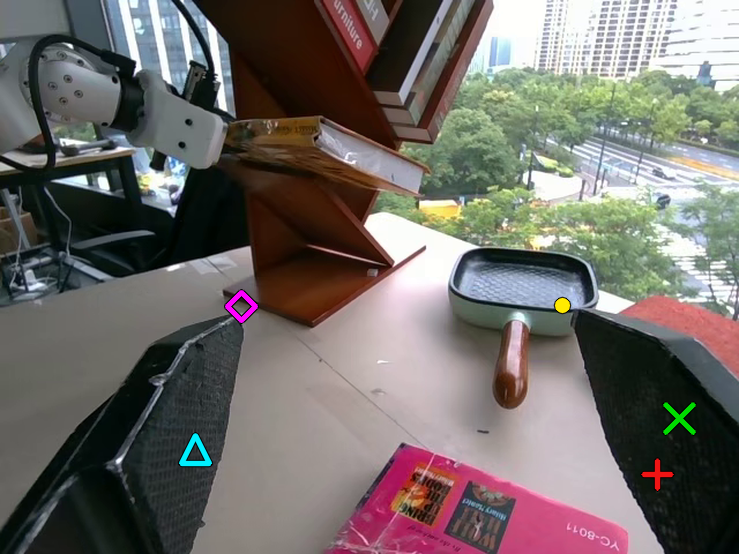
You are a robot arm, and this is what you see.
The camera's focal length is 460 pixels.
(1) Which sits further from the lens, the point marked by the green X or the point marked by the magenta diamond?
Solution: The point marked by the magenta diamond.
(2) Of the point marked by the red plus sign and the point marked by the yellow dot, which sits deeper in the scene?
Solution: The point marked by the yellow dot.
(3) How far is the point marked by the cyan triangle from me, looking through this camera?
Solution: 7.6 centimeters.
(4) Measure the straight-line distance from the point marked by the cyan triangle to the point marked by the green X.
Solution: 7.6 centimeters.
